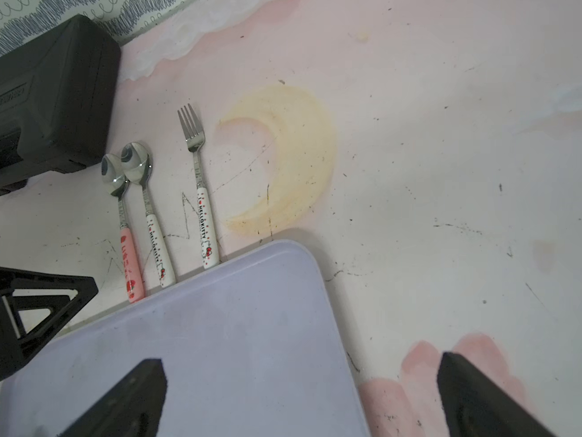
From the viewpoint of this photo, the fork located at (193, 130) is 350 mm away.
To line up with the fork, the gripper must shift left.
